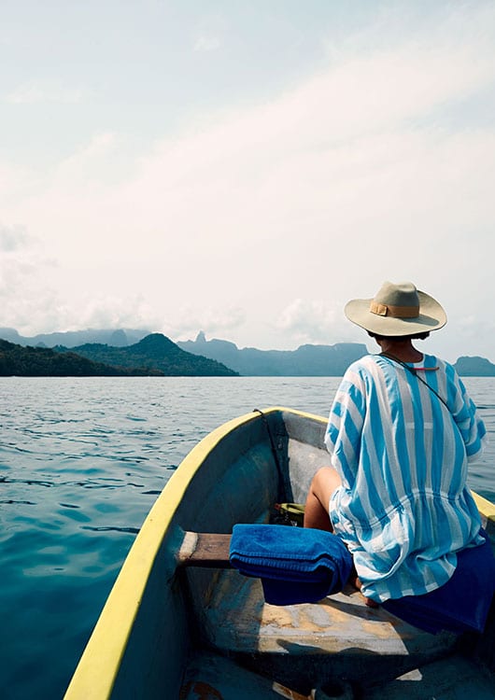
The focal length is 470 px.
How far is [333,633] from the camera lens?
247 centimetres

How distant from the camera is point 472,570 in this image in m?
2.04

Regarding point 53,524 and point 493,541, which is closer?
point 493,541

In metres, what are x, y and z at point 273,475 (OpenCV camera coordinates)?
(0.25, 1.24, 4.61)

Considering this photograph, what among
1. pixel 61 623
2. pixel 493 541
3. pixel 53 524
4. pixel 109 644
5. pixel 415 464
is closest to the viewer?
pixel 109 644

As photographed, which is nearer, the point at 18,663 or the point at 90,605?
the point at 18,663

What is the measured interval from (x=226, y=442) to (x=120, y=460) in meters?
5.86

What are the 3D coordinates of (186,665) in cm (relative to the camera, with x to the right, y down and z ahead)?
(-29, 151, 225)

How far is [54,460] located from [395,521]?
832cm

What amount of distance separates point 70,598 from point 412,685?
269 cm

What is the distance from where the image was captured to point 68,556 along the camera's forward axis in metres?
4.54

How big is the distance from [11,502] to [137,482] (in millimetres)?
1844

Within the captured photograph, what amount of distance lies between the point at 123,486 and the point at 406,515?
19.4 ft

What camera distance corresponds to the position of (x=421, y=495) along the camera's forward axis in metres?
2.03

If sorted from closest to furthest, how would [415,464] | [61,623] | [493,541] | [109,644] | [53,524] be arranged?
[109,644], [415,464], [493,541], [61,623], [53,524]

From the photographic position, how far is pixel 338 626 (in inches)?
99.8

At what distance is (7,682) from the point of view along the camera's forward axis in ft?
9.13

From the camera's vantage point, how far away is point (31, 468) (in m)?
8.28

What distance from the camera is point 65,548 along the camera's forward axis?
15.5 ft

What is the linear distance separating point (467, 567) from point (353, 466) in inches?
24.9

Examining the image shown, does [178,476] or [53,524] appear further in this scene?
[53,524]

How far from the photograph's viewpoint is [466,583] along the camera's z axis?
2.03 meters

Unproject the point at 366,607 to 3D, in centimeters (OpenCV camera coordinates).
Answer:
(70, 151, 275)
